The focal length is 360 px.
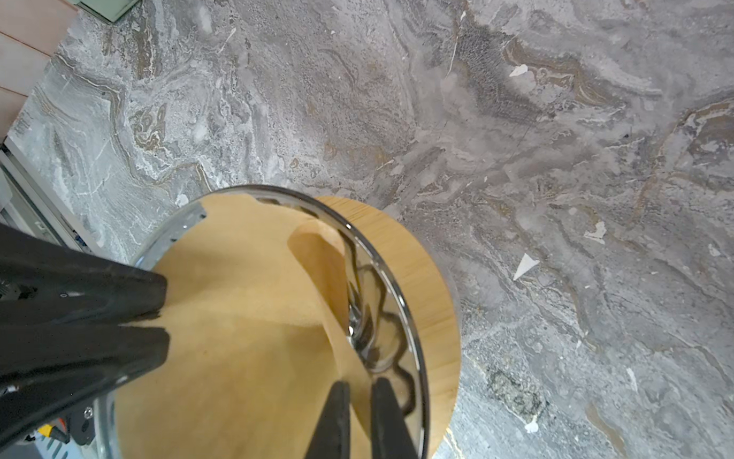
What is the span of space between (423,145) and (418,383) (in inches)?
8.04

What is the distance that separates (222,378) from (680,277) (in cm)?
26.0

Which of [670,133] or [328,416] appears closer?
[328,416]

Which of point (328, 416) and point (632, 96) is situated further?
point (632, 96)

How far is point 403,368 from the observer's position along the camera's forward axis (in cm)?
10.2

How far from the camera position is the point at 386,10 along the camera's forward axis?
29.2cm

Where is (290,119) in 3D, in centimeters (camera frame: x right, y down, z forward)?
(-6.9, -9.3, 31.1)

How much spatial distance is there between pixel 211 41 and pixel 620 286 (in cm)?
39.7

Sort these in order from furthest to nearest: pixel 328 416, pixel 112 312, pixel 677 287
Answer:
1. pixel 677 287
2. pixel 112 312
3. pixel 328 416

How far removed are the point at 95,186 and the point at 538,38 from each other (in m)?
0.442

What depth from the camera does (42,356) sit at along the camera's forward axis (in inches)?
3.30

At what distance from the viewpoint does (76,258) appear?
99 millimetres

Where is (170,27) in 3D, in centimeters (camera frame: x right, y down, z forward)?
(-21.0, -20.3, 36.2)

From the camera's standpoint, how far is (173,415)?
12.8 centimetres

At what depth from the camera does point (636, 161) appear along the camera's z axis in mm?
233

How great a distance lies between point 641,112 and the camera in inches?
9.22

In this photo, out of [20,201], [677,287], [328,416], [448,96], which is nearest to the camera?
[328,416]

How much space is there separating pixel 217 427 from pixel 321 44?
0.282 metres

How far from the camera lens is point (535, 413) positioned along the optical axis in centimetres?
24.2

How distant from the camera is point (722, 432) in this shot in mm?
215

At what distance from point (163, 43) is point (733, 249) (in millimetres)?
497

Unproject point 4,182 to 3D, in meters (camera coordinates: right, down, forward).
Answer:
(-0.429, -0.053, 0.410)

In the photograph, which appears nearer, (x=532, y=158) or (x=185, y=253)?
(x=185, y=253)
